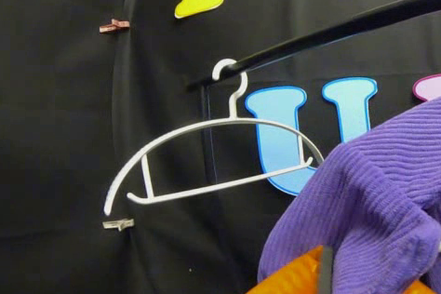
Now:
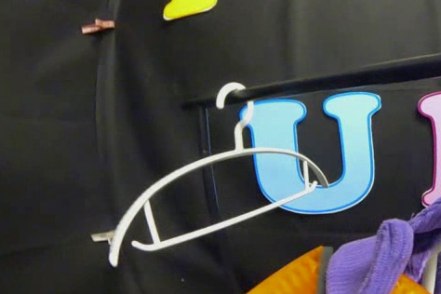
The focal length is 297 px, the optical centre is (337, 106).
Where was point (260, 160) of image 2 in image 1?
[264, 144]
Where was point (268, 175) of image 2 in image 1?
[271, 160]
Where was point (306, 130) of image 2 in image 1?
[306, 115]
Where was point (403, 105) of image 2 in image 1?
[399, 89]
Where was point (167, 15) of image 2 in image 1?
[177, 13]
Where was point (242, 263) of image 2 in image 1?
[242, 248]
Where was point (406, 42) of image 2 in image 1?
[399, 30]
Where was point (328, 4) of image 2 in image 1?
out of view
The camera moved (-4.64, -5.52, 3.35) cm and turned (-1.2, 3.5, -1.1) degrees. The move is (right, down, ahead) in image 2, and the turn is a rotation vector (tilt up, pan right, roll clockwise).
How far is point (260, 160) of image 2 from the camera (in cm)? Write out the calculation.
Same point in image 1: (264, 144)
Lens distortion: too large to triangulate
Estimated depth: about 67.4 cm
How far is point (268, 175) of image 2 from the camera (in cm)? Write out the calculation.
Same point in image 1: (271, 160)
Lens distortion: too large to triangulate
Estimated depth: about 67.2 cm
